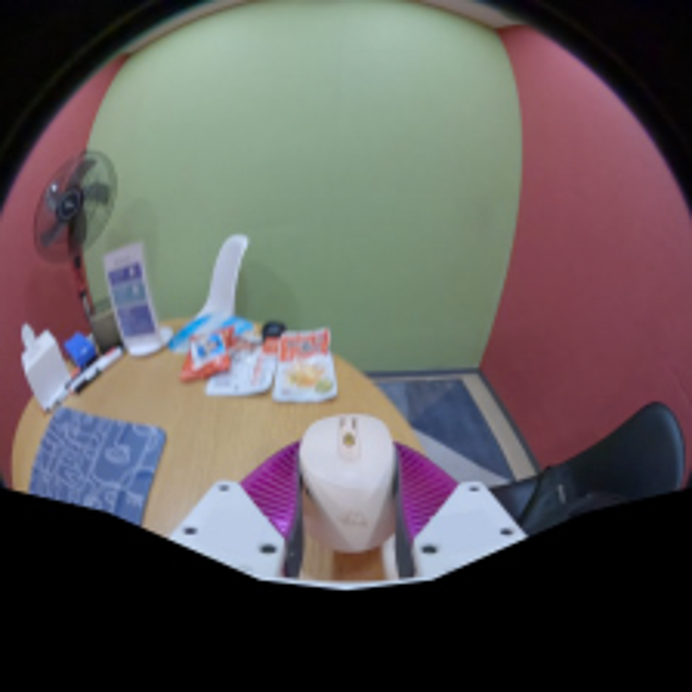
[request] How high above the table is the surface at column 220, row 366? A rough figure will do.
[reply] It's 0.02 metres up.
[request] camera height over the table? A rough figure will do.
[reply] The camera is at 0.25 metres.
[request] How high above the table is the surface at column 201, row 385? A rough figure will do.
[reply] It's 0.00 metres up.
